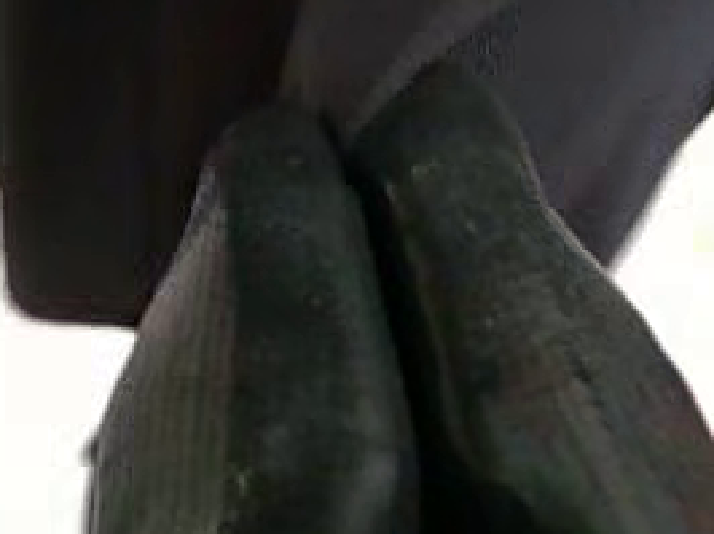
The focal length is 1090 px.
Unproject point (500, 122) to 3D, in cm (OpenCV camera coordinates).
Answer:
(1.0, -1.0, 7.9)

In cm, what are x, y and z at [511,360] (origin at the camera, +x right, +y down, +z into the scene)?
(0.8, 0.5, 6.2)

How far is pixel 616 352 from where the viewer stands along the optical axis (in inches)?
2.50

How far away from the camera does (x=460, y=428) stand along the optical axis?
6.1 cm

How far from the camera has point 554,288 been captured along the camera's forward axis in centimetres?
6.5

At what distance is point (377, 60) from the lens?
0.275ft

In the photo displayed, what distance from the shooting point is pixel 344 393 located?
2.33 inches

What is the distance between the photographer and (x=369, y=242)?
71 mm

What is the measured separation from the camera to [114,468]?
6.2cm

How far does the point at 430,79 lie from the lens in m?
0.081

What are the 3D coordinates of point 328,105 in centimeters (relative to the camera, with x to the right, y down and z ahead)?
(-0.2, -1.2, 8.3)

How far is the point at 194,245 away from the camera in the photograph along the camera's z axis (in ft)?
0.234
